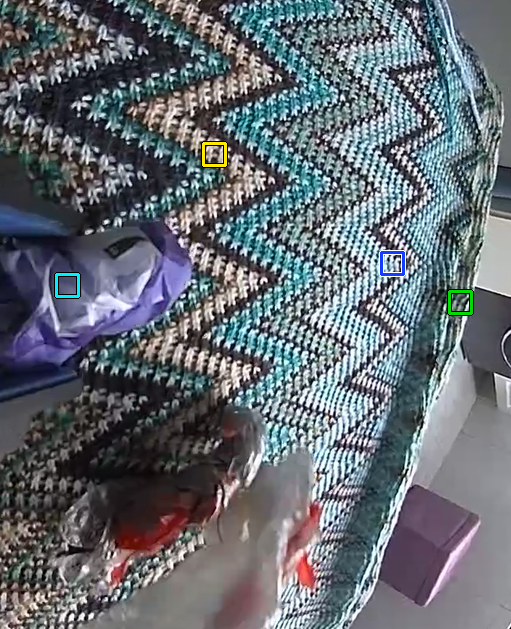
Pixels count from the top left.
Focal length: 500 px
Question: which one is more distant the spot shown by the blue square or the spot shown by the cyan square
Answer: the spot shown by the blue square

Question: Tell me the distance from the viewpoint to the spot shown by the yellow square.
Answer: about 0.173 m

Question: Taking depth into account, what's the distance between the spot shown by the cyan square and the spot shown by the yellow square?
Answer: about 0.088 m

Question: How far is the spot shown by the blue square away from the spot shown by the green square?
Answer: about 0.108 m

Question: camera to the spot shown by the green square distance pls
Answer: about 0.355 m

